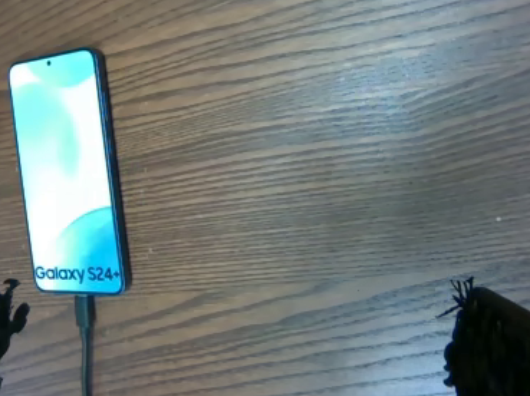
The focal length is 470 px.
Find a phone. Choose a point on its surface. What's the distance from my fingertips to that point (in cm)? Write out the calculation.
Where the fingertips would meet: at (234, 310), depth ≈ 9.5 cm
Phone: at (59, 89), depth ≈ 29.8 cm
Forward = object depth - fingertip depth = 29.8 - 9.5 = 20.3 cm
Right of the fingertips ≈ -11.3 cm
Down from the fingertips ≈ -6.7 cm
Total distance = √(forward² + right² + down²) = √(20.3² + (-11.3)² + (-6.7)²) = 24.2 cm
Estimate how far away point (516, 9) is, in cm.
21.5
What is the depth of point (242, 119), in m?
0.266
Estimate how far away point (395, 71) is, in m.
0.235
